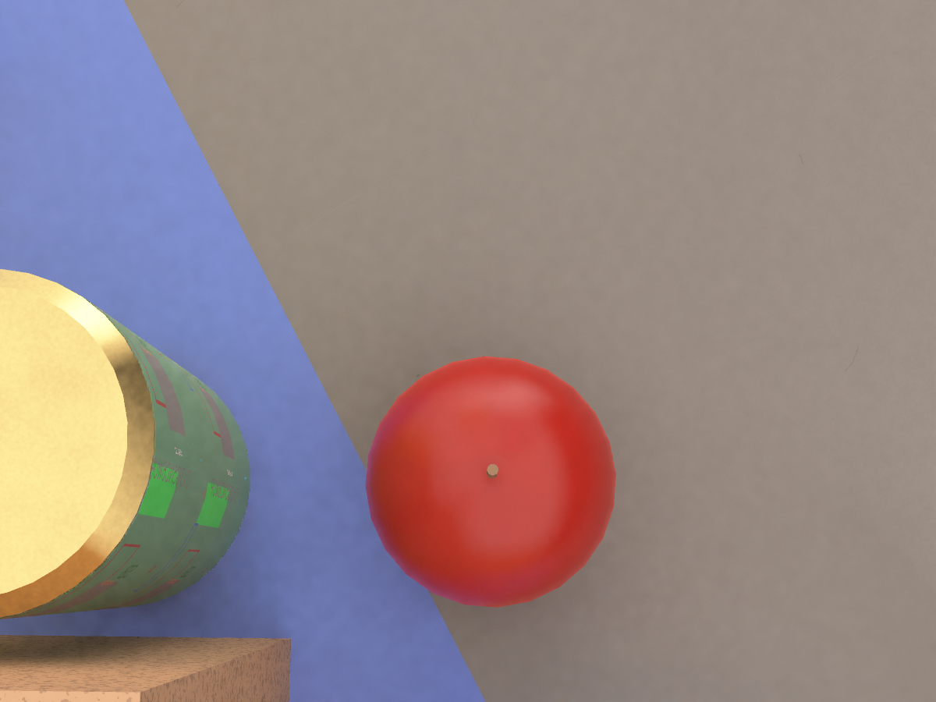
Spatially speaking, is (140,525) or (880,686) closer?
(140,525)

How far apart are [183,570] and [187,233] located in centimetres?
10.1

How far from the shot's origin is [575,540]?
0.328 meters

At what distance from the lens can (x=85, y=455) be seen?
0.839 feet

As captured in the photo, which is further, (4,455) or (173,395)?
(173,395)

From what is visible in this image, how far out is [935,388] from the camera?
0.380m

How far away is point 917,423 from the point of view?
0.379 meters

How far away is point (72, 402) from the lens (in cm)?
25.7

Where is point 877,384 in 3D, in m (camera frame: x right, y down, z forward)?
(0.112, 0.009, 0.381)

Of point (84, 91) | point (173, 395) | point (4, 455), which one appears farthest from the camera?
point (84, 91)

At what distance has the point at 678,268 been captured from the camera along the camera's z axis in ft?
1.266

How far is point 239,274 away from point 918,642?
208 millimetres

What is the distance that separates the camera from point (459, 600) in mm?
338

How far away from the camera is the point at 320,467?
377mm

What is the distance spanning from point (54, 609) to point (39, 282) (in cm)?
6.5

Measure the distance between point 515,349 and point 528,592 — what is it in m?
0.077

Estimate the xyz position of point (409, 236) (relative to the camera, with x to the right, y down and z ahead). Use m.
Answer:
(-0.016, -0.032, 0.388)

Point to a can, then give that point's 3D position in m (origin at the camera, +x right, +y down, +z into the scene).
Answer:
(104, 460), at (-0.067, 0.020, 0.256)
